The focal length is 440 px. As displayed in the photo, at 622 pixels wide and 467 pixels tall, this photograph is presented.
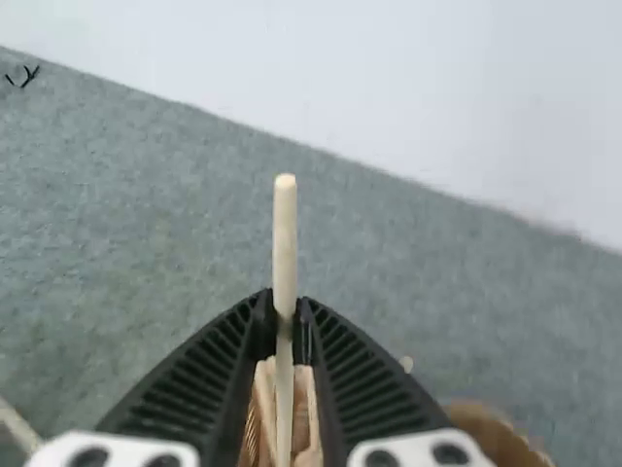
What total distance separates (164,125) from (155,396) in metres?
0.555

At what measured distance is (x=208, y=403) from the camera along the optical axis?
0.291 feet

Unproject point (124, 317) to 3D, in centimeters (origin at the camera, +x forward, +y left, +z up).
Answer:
(41.1, 16.9, -8.0)

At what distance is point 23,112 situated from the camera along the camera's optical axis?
23.34 inches

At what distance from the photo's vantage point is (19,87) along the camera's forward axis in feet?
2.056

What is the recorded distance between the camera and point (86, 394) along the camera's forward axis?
0.364 m

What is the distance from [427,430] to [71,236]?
0.473m

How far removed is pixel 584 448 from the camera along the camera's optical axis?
1.194 ft

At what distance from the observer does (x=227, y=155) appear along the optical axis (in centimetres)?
56.0

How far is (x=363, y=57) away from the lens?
477mm

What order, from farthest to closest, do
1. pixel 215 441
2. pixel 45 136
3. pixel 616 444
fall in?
pixel 45 136 → pixel 616 444 → pixel 215 441

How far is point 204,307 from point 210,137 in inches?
10.01

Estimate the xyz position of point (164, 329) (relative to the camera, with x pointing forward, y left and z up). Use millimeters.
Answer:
(404, 130, -89)

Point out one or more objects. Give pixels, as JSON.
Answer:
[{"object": "wooden chopstick", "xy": [283, 233]}]

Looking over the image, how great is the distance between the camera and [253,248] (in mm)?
469

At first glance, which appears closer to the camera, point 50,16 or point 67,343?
point 67,343

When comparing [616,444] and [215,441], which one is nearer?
[215,441]

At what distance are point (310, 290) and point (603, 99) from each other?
32.9cm
